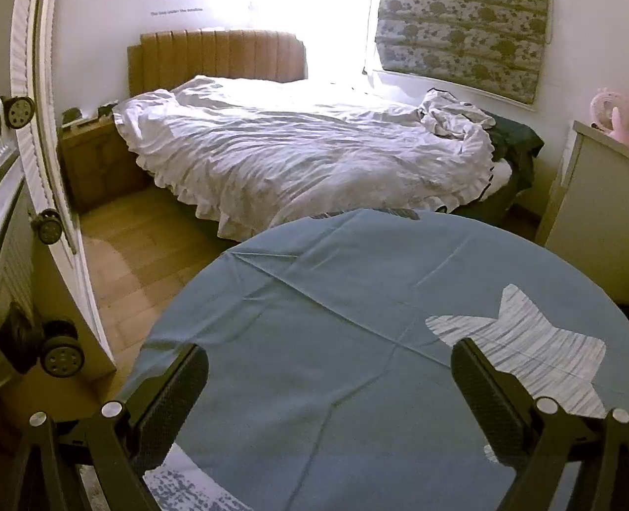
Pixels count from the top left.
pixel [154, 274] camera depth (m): 1.12
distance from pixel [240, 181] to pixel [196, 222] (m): 0.71
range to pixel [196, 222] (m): 1.42
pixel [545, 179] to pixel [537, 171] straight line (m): 0.07
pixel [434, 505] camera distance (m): 0.13
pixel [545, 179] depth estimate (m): 1.43
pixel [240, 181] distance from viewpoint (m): 0.82
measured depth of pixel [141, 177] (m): 1.65
